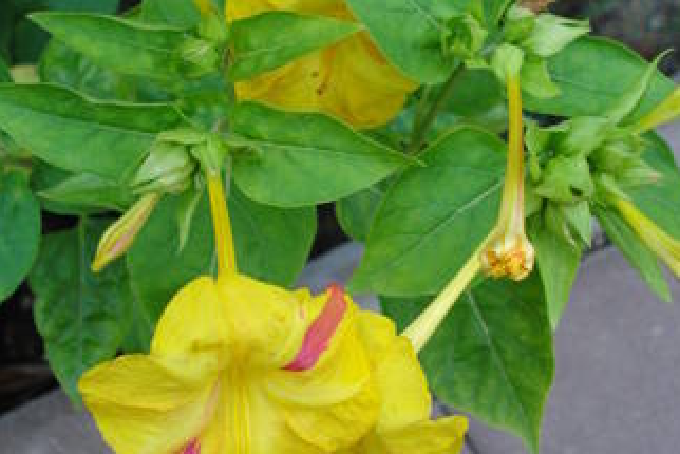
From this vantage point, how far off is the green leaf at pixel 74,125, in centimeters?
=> It's roughly 24.4 centimeters from the lens.
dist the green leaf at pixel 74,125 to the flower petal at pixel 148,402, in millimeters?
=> About 40 millimeters.
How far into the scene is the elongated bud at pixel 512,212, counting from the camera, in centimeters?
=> 23.8 centimeters from the camera.
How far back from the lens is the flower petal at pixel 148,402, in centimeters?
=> It's roughly 22.6 centimeters from the lens.
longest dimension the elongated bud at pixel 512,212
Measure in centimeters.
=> I make the elongated bud at pixel 512,212 about 2.6 centimeters.
